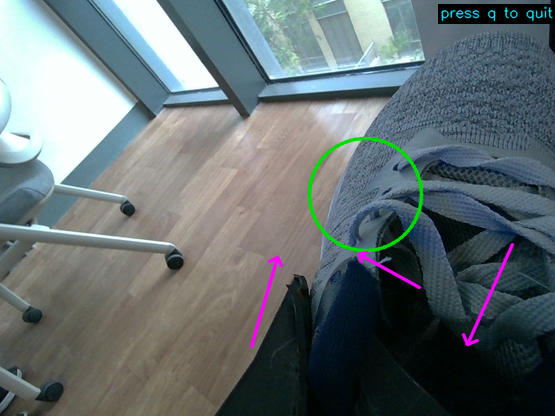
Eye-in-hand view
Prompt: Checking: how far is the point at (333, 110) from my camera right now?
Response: 1.167 m

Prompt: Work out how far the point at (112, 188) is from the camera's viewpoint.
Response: 1.603 m

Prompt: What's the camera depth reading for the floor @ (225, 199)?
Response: 1.123 m

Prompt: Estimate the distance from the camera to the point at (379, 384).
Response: 0.061 m

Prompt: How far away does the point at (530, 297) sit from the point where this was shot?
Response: 0.076 m

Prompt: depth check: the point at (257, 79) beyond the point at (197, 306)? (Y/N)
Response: Y

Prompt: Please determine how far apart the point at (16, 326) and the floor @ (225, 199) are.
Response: 0.906 m

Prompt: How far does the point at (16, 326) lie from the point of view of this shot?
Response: 1.239 m

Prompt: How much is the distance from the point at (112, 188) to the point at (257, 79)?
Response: 0.833 m

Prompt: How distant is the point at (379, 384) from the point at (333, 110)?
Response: 1.182 m

